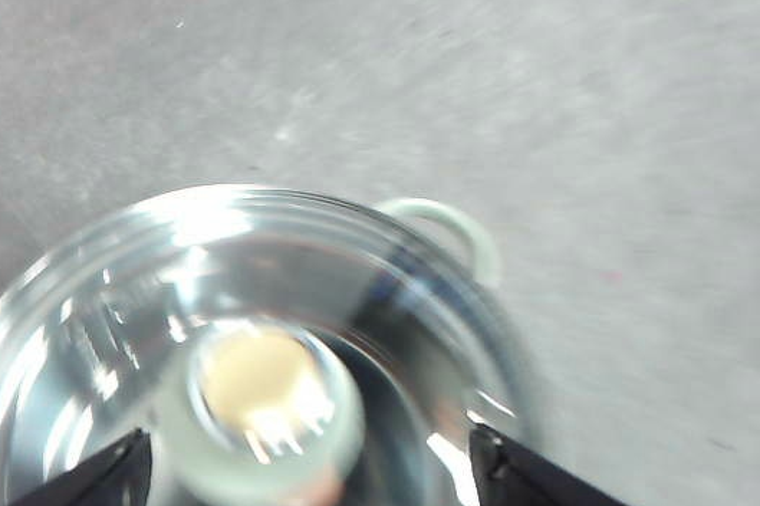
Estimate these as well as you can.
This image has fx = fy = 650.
<question>what's the forward distance to the lid at x=305, y=357 from the fingertips along the gripper's pointing direction
[A] 55 cm
[B] 29 cm
[C] 8 cm
[D] 16 cm</question>
<answer>C</answer>
<question>Does the direction the gripper faces take it within 4 cm of the lid at x=305, y=357?
[A] Yes
[B] No</question>
<answer>A</answer>
